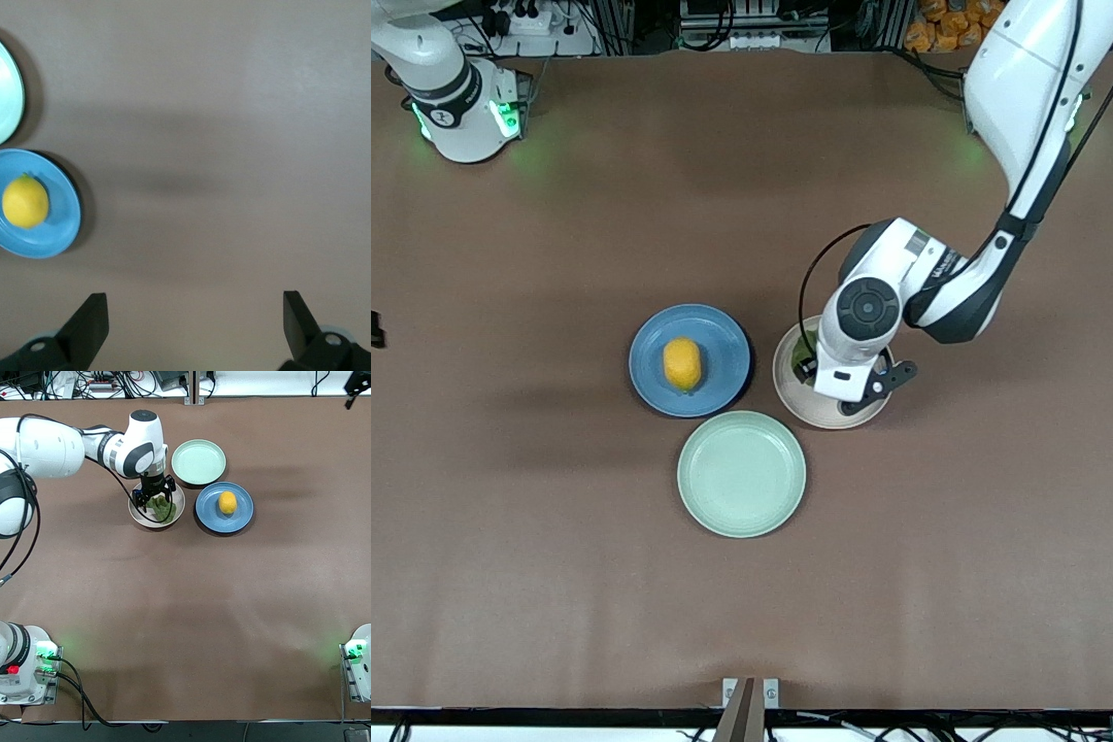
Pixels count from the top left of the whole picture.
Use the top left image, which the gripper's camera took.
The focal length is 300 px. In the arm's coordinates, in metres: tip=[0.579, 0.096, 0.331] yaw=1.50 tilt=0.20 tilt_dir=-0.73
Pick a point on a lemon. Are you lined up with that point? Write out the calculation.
Lemon: at (25, 201)
Going straight down, the gripper lands at: (231, 168)
Error right in the picture ~ -0.326 m
Error up in the picture ~ -0.044 m
Picture right, in the arm's axes = (cos(yaw), sin(yaw)) = (cos(1.50), sin(1.50)) = (0.071, 0.997)
Picture up, in the arm's axes = (-sin(yaw), cos(yaw)) = (-0.997, 0.071)
Move = error right * picture right + error up * picture up = -0.326 * (0.071, 0.997) + (-0.044) * (-0.997, 0.071) = (0.021, -0.328) m
Goal = tip + move = (0.579, 0.096) + (0.021, -0.328) = (0.600, -0.232) m
Length of the move = sqrt(0.021**2 + (-0.328)**2) = 0.329 m
Lined up (within 0.02 m)? 0.329 >= 0.02, so no
